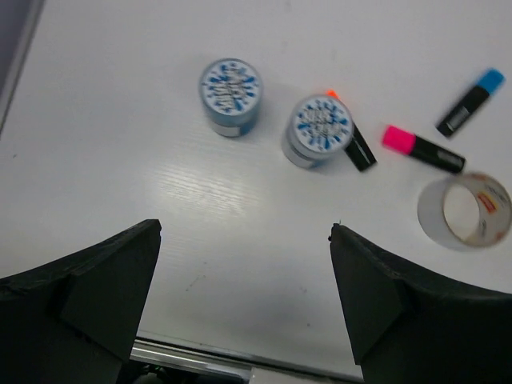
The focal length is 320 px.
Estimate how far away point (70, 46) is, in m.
0.384
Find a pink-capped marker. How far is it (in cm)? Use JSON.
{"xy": [397, 139], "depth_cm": 37.8}
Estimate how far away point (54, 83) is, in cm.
37.8
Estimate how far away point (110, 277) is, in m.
0.100
